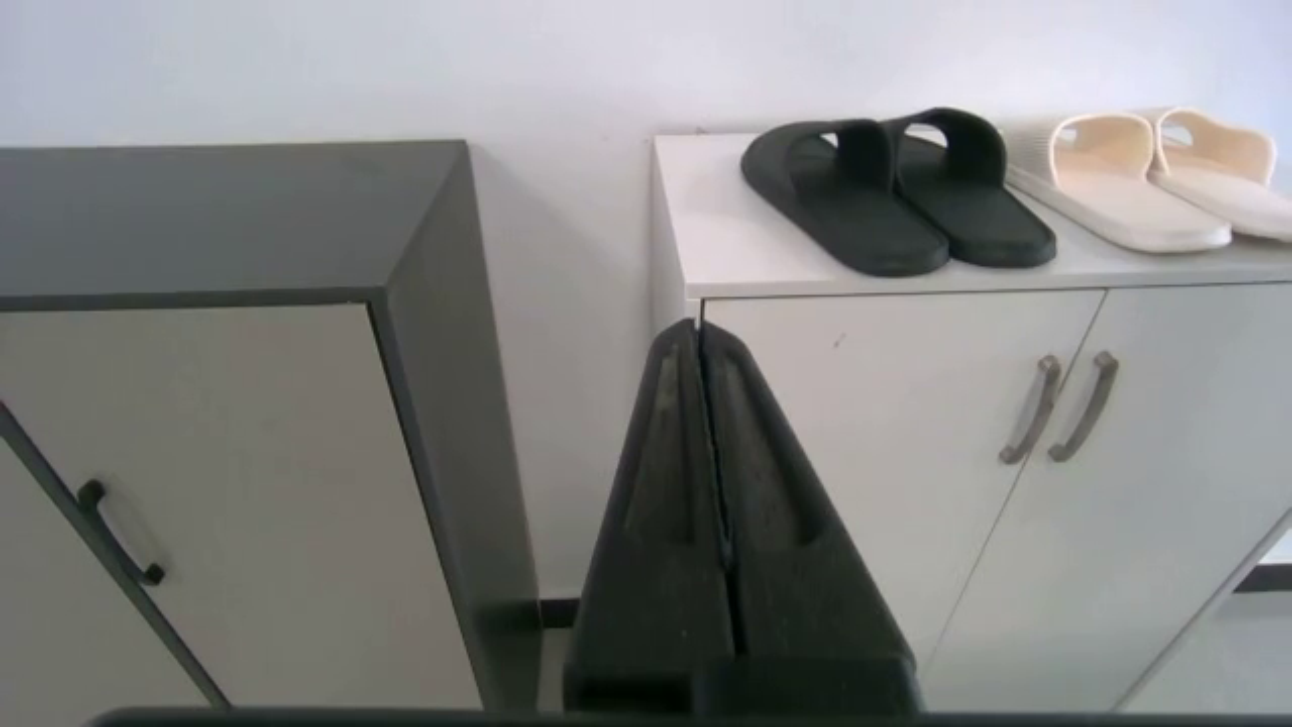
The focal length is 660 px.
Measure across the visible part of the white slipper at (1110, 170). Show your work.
Actual size ≈ 15.0 cm
Endpoints: (1025, 121), (1228, 238)
Apparent size = sqrt((1228 - 1025)^2 + (238 - 121)^2) = 234 px
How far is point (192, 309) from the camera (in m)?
0.36
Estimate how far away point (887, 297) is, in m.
0.38
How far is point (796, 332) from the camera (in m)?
0.39
